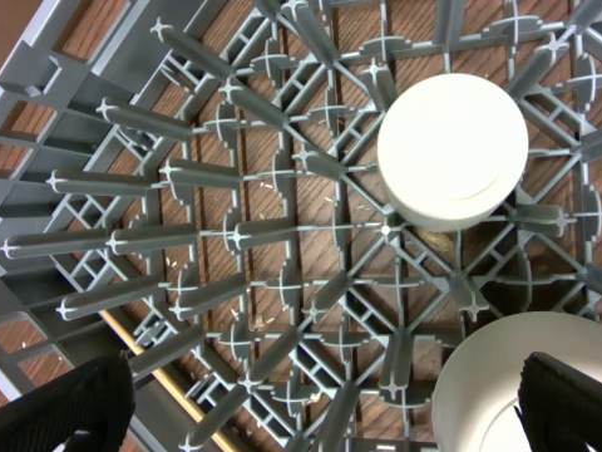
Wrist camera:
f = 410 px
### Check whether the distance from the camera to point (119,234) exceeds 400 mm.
Nope

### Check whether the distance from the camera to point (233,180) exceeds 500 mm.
Nope

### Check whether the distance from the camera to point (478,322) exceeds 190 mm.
Yep

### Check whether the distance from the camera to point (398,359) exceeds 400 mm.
Nope

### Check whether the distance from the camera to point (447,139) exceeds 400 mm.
Nope

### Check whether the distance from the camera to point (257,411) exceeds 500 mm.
Nope

